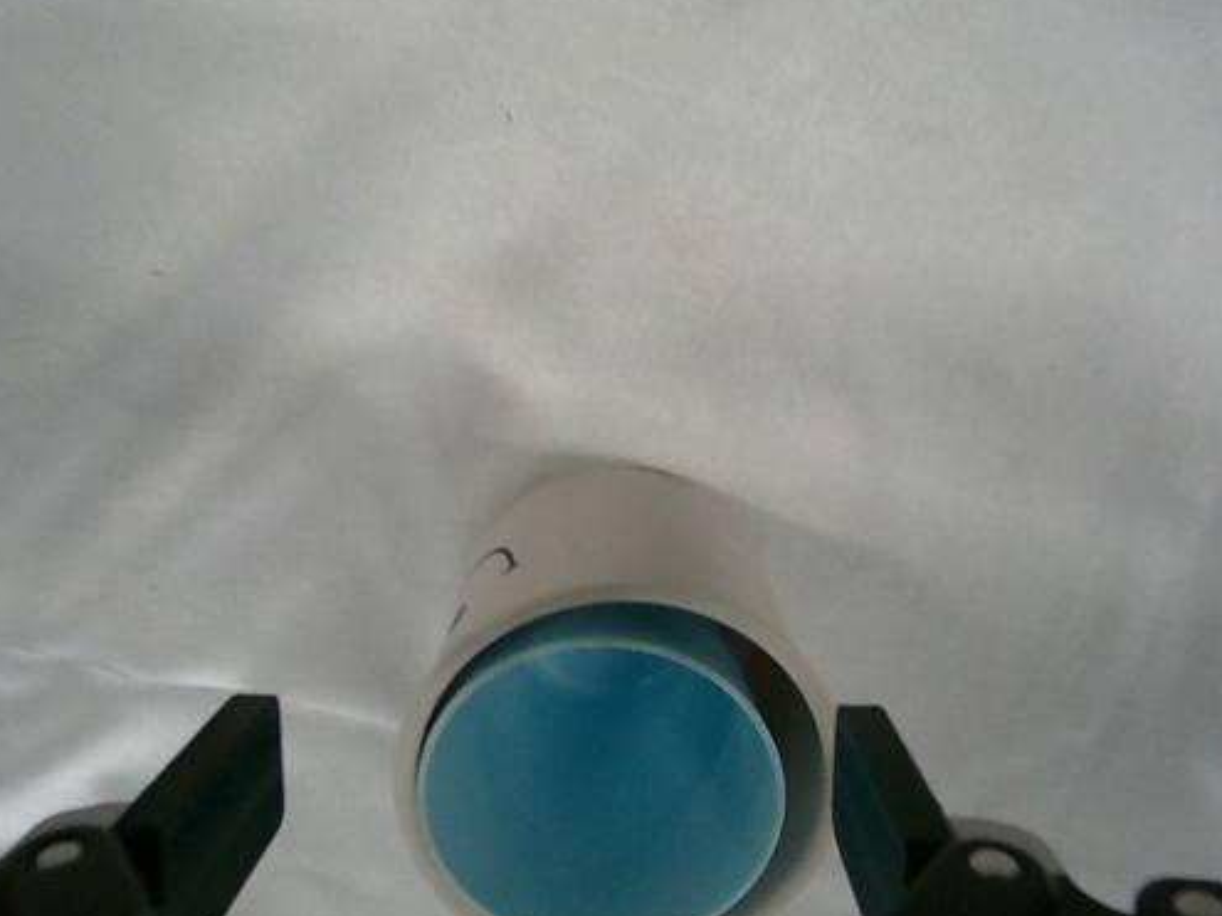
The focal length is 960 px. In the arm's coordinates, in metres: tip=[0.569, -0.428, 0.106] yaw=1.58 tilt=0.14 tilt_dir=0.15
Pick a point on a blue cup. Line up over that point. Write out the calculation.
Blue cup: at (576, 828)
Where the gripper would land: (574, 536)
Offset right in the picture ≈ 0.001 m
Offset up in the picture ≈ -0.044 m
Picture right, in the arm's axes = (cos(yaw), sin(yaw)) = (cos(1.58), sin(1.58)) = (-0.009, 1.000)
Picture up, in the arm's axes = (-sin(yaw), cos(yaw)) = (-1.000, -0.009)
Move = offset right · picture right + offset up · picture up = 0.001 · (-0.009, 1.000) + (-0.044) · (-1.000, -0.009) = (0.044, 0.001) m
Target = tip + move = (0.569, -0.428) + (0.044, 0.001) = (0.613, -0.427) m
Length of the move = √(0.044² + 0.001²) = 0.044 m
Lined up to begin with (within 0.02 m)? 0.044 ≥ 0.02, so no
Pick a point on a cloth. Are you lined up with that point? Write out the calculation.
Cloth: at (329, 166)
Where the gripper would land: (574, 536)
Offset right in the picture ≈ -0.056 m
Offset up in the picture ≈ 0.099 m
Picture right, in the arm's axes = (cos(yaw), sin(yaw)) = (cos(1.58), sin(1.58)) = (-0.009, 1.000)
Picture up, in the arm's axes = (-sin(yaw), cos(yaw)) = (-1.000, -0.009)
Move = offset right · picture right + offset up · picture up = -0.056 · (-0.009, 1.000) + 0.099 · (-1.000, -0.009) = (-0.098, -0.057) m
Target = tip + move = (0.569, -0.428) + (-0.098, -0.057) = (0.471, -0.485) m
Length of the move = √((-0.098)² + (-0.057)²) = 0.113 m
Lined up (within 0.02 m)? 0.113 ≥ 0.02, so no
